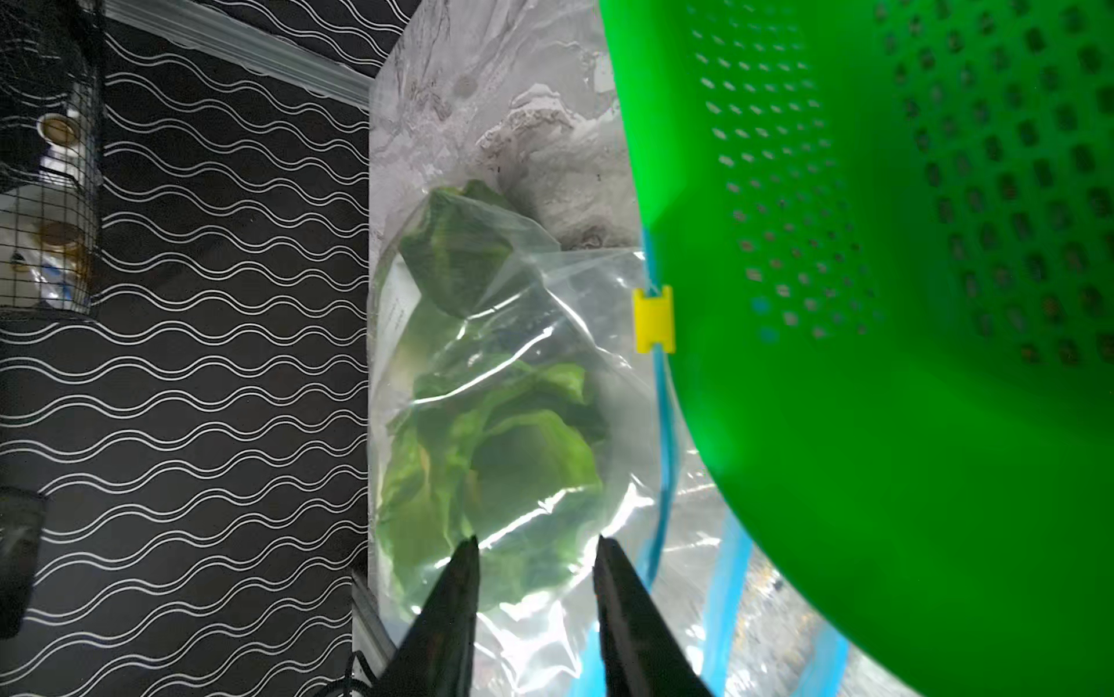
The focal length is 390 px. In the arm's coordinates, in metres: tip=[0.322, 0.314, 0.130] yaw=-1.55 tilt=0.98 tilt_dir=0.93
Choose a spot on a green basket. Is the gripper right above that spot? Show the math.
Green basket: at (872, 153)
Where the gripper would land: (749, 480)
Offset right in the image ≈ 0.049 m
Offset up in the image ≈ 0.114 m
Image right, in the arm's axes = (cos(yaw), sin(yaw)) = (cos(-1.55), sin(-1.55)) = (0.021, -1.000)
Image up, in the arm's axes = (-sin(yaw), cos(yaw)) = (1.000, 0.021)
Move = offset right · image right + offset up · image up = 0.049 · (0.021, -1.000) + 0.114 · (1.000, 0.021) = (0.115, -0.047) m
New position = tip + move = (0.322, 0.314) + (0.115, -0.047) = (0.437, 0.267) m
Length of the move = √(0.115² + (-0.047)²) = 0.124 m
Lined up (within 0.02 m)? 0.124 ≥ 0.02, so no
